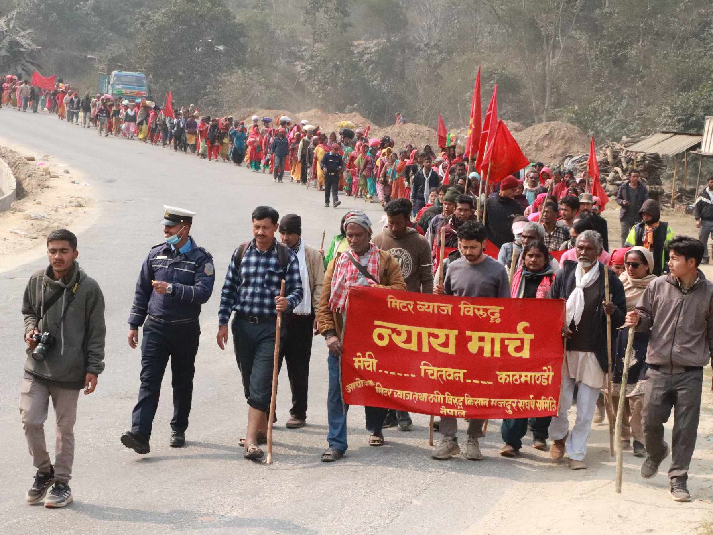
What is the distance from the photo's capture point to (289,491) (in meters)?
6.23

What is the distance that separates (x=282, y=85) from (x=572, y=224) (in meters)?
54.3

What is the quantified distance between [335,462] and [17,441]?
2.35 meters

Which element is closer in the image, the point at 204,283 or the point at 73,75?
the point at 204,283

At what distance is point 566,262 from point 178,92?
52077 mm

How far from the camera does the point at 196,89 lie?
56.9 metres

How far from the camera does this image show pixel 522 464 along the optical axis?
7.06 metres

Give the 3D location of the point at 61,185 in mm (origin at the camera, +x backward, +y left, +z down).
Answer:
(-25012, 7719, -2140)

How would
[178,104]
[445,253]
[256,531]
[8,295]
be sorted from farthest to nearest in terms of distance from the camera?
[178,104] > [8,295] > [445,253] > [256,531]

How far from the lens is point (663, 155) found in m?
31.1

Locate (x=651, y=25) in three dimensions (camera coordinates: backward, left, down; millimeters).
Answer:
(-46230, -14300, -11696)

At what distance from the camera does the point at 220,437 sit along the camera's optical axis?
7.41 m

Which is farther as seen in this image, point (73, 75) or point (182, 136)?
point (73, 75)

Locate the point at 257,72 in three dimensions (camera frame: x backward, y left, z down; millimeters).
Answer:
(-60929, 6315, -12452)

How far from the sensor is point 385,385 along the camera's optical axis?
7.13m

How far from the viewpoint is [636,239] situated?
10.5 m

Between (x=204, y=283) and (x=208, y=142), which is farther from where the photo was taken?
(x=208, y=142)

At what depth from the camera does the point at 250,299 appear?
22.8 ft

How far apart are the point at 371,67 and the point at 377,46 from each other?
176 cm

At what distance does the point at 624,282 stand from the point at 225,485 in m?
3.40

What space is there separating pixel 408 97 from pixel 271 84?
10.3 metres

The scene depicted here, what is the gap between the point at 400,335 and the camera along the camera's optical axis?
712 centimetres

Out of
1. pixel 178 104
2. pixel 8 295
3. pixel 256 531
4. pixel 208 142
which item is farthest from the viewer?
pixel 178 104
